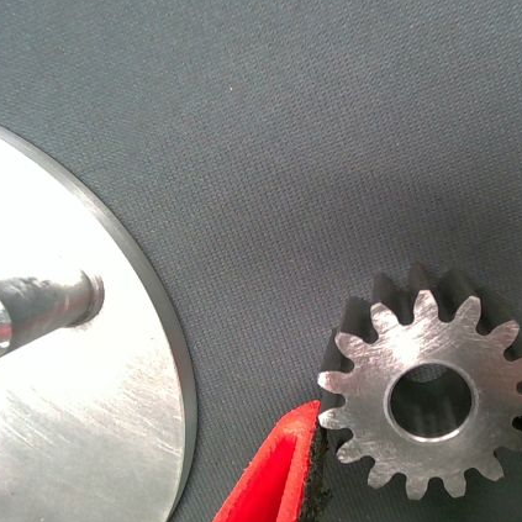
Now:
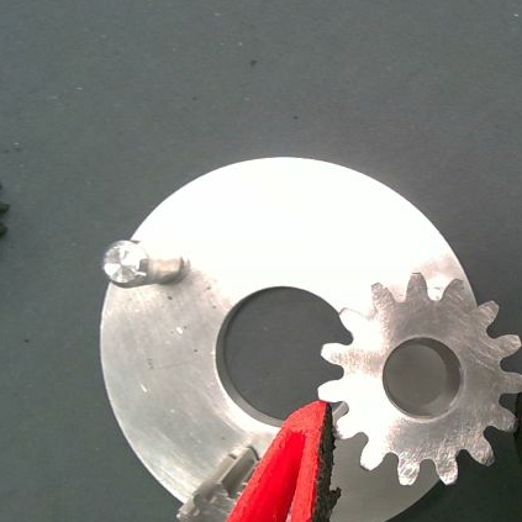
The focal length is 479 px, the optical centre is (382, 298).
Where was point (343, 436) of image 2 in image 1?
on the gripper
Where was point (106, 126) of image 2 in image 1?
out of view
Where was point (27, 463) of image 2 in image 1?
out of view
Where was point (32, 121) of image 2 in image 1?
out of view
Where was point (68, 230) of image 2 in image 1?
out of view
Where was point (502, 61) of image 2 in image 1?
out of view
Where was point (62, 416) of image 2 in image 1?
out of view
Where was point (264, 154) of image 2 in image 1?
out of view
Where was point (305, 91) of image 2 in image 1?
out of view
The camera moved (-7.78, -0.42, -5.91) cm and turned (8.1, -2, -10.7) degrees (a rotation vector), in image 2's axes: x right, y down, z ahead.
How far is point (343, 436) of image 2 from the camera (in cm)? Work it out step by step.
Match in image 1: it moves with the camera, so can't triangulate
Depth ≈ 9.0 cm
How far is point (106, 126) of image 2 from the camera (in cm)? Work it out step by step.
Match in image 1: out of view, so can't triangulate
Depth ≈ 16.7 cm
